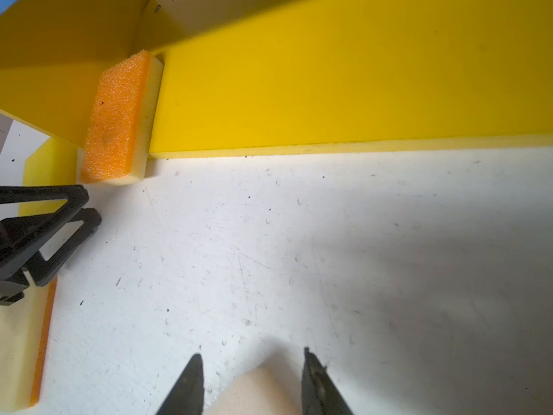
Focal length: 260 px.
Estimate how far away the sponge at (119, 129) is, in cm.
23.6
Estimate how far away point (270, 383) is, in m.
0.144
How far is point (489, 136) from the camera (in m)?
0.118
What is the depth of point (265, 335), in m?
0.157
